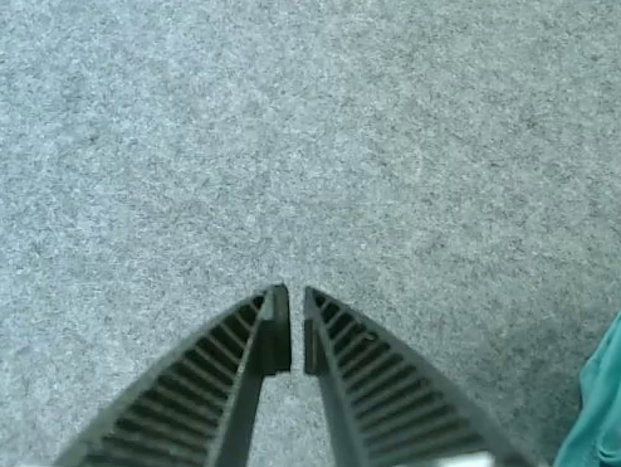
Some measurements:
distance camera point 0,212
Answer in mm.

It's 314 mm away.

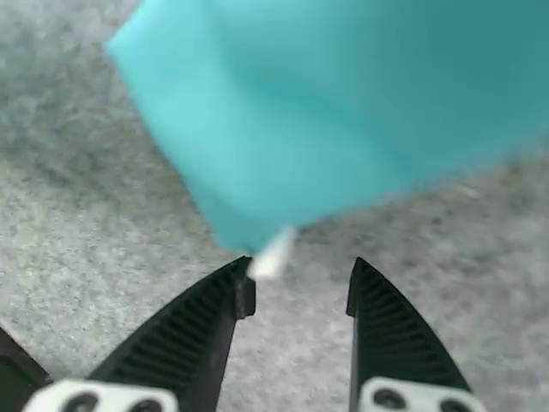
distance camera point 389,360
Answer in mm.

It's 86 mm away.

